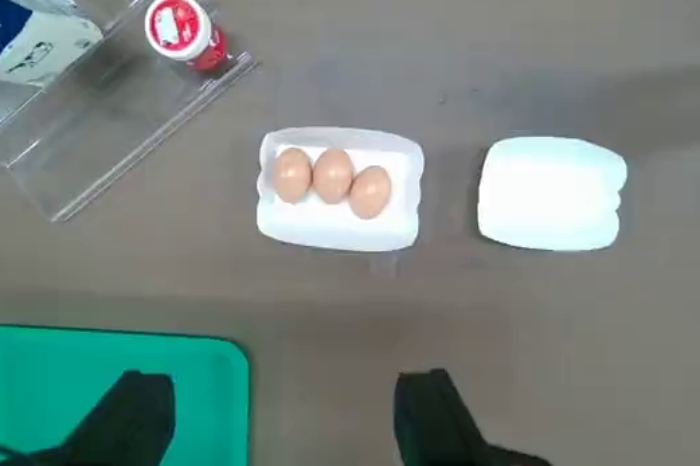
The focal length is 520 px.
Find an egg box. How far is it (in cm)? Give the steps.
Location: (339, 230)
Edges: (257, 181), (420, 195)
Span in the image = √((420 - 257)² + (195 - 181)²) = 164 px
Actual span ≈ 17.6 cm
Depth = focal length · actual span / span in the image = 520 · 17.6 / 164 = 55.8 cm
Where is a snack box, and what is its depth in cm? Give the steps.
Location: (552, 192)
Edges: (478, 187), (620, 199)
Span in the image = √((620 - 478)² + (199 - 187)²) = 143 px
Actual span ≈ 14.8 cm
Depth = focal length · actual span / span in the image = 520 · 14.8 / 143 = 53.8 cm
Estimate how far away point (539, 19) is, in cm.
54.8
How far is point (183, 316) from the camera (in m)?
0.605
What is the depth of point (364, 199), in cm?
54.6
